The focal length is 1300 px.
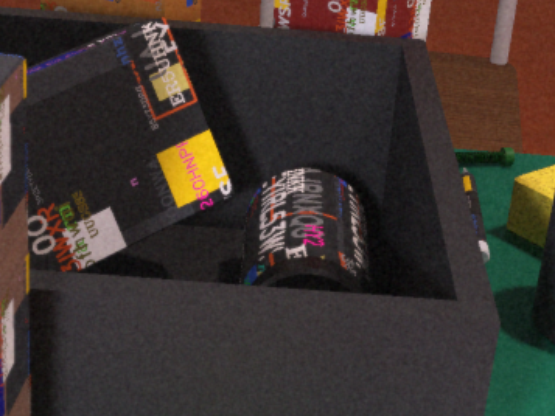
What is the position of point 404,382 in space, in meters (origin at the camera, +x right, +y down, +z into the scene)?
(0.044, 0.060, 0.446)

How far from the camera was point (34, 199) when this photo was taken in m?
0.588

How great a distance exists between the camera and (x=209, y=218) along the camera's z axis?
2.426ft

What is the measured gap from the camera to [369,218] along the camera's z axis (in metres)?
0.738

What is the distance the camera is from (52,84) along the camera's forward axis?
0.588 metres

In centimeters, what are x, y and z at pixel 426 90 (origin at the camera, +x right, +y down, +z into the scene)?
(7.3, -5.7, 63.3)

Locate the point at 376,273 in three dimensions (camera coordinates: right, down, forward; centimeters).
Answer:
(5.4, 3.6, 70.7)

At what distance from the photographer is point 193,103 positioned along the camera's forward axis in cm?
61.9

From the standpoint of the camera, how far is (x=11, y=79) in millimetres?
360

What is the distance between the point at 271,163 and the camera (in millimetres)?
724

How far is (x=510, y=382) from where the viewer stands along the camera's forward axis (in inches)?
24.56

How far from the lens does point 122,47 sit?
601 millimetres
